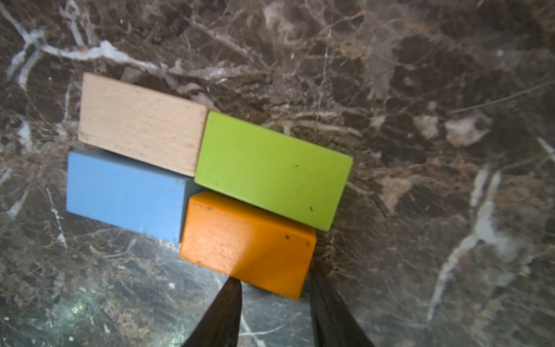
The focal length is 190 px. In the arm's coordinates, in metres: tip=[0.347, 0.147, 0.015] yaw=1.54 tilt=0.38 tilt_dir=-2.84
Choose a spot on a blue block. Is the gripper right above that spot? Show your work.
Blue block: pixel (125, 192)
Going straight down, the gripper lands at: (277, 283)
Gap right in the picture ≈ -0.069 m
Gap up in the picture ≈ 0.042 m
Picture right, in the arm's axes = (cos(yaw), sin(yaw)) = (cos(1.54), sin(1.54)) = (0.031, 1.000)
Picture up, in the arm's axes = (-sin(yaw), cos(yaw)) = (-1.000, 0.031)
Move = gap right · picture right + gap up · picture up = -0.069 · (0.031, 1.000) + 0.042 · (-1.000, 0.031) = (-0.044, -0.068) m
Target = tip + move = (0.347, 0.147) + (-0.044, -0.068) = (0.303, 0.079) m
Length of the move = √((-0.044)² + (-0.068)²) = 0.081 m
Lined up (within 0.02 m)? 0.081 ≥ 0.02, so no
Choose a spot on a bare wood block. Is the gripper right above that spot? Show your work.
Bare wood block: pixel (140, 123)
Going straight down, the gripper lands at: (277, 283)
Gap right in the picture ≈ -0.059 m
Gap up in the picture ≈ 0.071 m
Picture right, in the arm's axes = (cos(yaw), sin(yaw)) = (cos(1.54), sin(1.54)) = (0.031, 1.000)
Picture up, in the arm's axes = (-sin(yaw), cos(yaw)) = (-1.000, 0.031)
Move = gap right · picture right + gap up · picture up = -0.059 · (0.031, 1.000) + 0.071 · (-1.000, 0.031) = (-0.073, -0.057) m
Target = tip + move = (0.347, 0.147) + (-0.073, -0.057) = (0.274, 0.090) m
Length of the move = √((-0.073)² + (-0.057)²) = 0.093 m
Lined up (within 0.02 m)? 0.093 ≥ 0.02, so no
